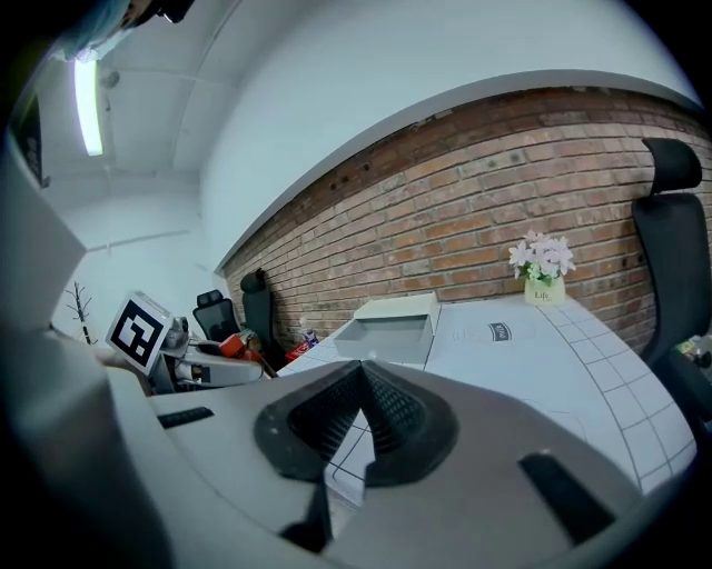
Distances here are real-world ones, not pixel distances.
Query: How far apart, point to point, are point (355, 185) and point (353, 175)?
Result: Approximately 5.0 centimeters
Query: Identify whichever of point (214, 265) and point (355, 185) lies farther from the camera.
Result: Point (214, 265)
Query: Along the viewing direction, how far away is point (383, 398)?
Result: Approximately 8.0 centimeters
Query: does point (327, 193) sit closer to the lens than point (260, 365) does
Result: Nope
Query: How far away does point (353, 175) sit from the point where this was shot?
Result: Approximately 67.6 centimeters
Query: Guess how far point (287, 266) is from the lens.
Result: Approximately 109.3 centimeters
Query: If you stretched a string from point (214, 265) straight to point (260, 365), how long would it be?
Result: Approximately 259.6 centimeters
Query: What's the 3D distance point (327, 193) to point (383, 398)?
Result: Approximately 87.4 centimeters
